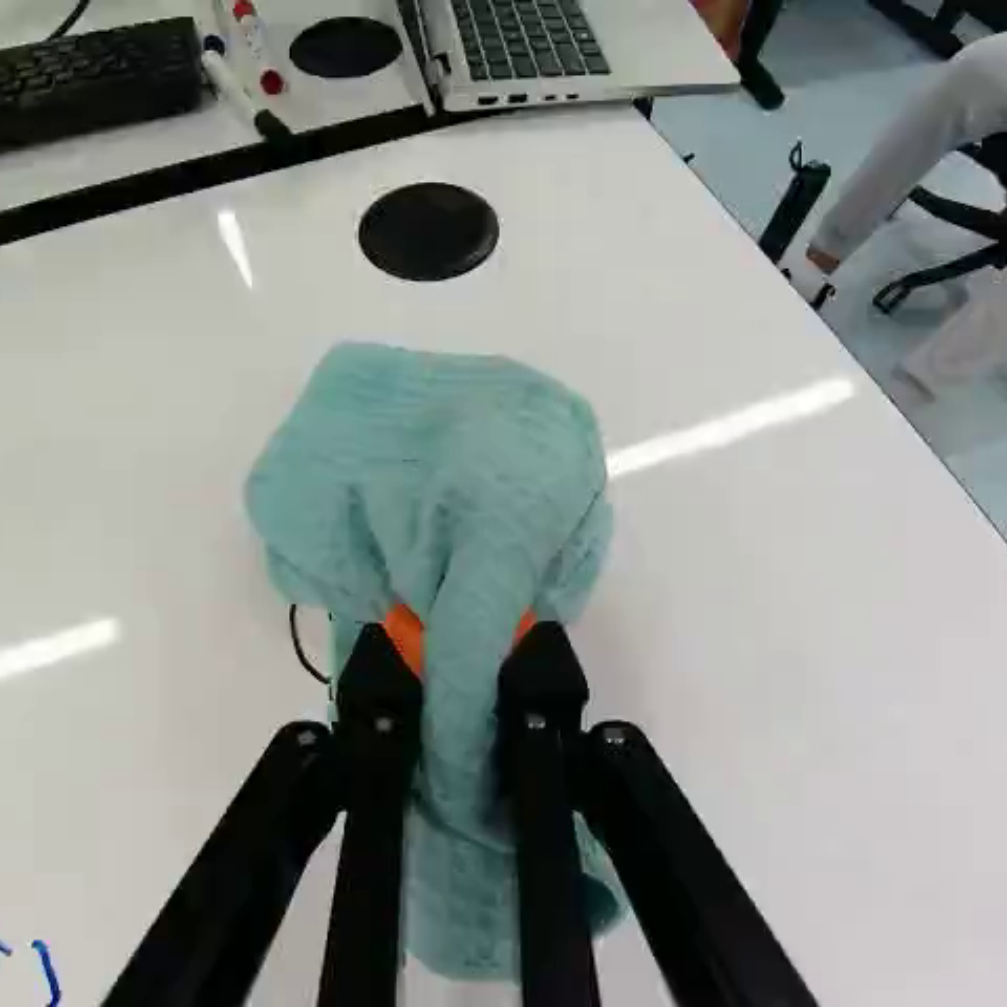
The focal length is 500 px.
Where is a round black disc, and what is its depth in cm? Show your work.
Location: (424, 231)
Endpoints: (359, 231), (498, 231)
Size in pixels = 498 - 359 = 139 px
Physical size ≈ 8.9 cm
Distance from the camera = focal length * physical size / size in pixels = 500 * 8.9 / 139 = 32.0 cm
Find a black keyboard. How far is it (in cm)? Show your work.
Location: (512, 36)
Endpoints: (462, 39), (594, 39)
Size in pixels = 594 - 462 = 132 px
Physical size ≈ 10.1 cm
Distance from the camera = focal length * physical size / size in pixels = 500 * 10.1 / 132 = 38.3 cm
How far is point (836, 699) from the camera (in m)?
0.214
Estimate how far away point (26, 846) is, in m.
0.194
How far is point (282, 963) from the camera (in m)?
0.181
